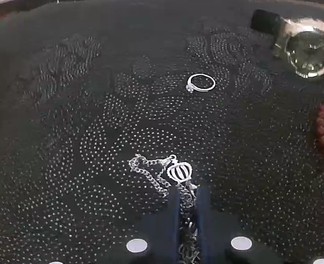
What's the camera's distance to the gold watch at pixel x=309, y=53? 16.6 cm
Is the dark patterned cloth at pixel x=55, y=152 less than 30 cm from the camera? yep
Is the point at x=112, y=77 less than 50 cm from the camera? yep
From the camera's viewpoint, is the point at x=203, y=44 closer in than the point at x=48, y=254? nope
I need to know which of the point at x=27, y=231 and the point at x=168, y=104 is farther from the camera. the point at x=168, y=104
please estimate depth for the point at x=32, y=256 10.9 cm
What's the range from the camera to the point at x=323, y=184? 12.8 cm
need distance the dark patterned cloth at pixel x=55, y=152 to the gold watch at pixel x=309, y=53 18.7 cm
